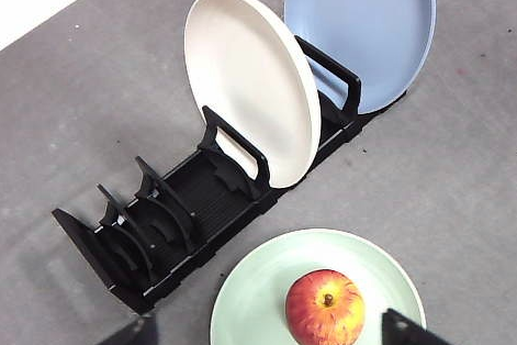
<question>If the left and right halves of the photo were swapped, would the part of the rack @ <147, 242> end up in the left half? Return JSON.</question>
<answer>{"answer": "no"}</answer>
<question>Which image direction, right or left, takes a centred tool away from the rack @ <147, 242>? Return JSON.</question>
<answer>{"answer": "right"}</answer>
